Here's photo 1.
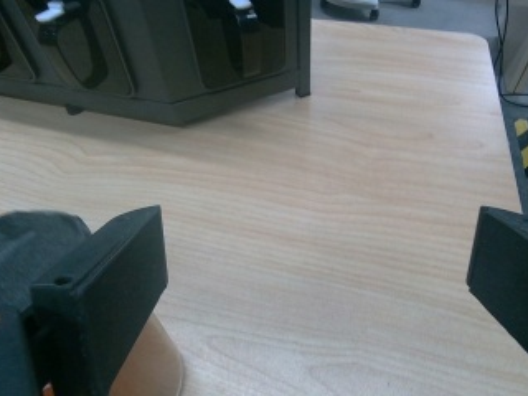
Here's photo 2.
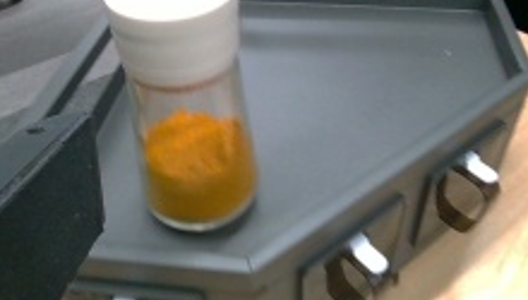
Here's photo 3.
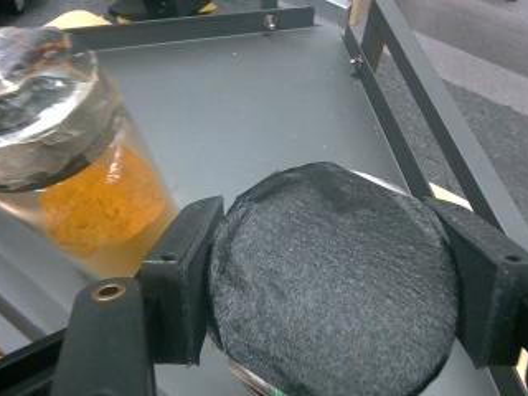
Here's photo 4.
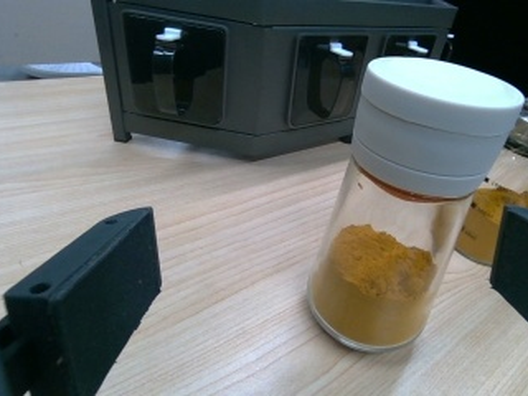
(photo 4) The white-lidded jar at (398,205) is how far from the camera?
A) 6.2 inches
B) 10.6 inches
A
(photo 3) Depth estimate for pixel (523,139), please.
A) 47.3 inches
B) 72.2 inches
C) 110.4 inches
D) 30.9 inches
A
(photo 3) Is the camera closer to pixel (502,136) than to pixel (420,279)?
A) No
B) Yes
A
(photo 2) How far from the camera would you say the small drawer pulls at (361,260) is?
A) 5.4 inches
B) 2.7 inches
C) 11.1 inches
C
